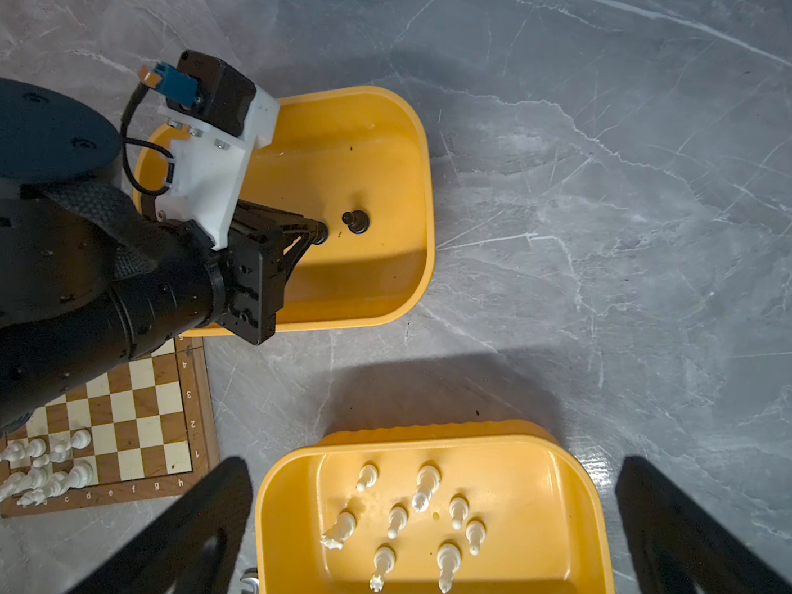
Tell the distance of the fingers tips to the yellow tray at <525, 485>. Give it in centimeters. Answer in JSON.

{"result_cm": 25.6}

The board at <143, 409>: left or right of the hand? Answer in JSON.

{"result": "left"}

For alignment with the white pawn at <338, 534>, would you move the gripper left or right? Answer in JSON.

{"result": "left"}

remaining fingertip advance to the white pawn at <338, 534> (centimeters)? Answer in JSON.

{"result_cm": 12.3}

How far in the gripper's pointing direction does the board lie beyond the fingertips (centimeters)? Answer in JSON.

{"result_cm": 19.9}

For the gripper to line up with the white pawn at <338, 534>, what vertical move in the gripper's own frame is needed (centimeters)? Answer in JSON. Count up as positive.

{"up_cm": -24.1}

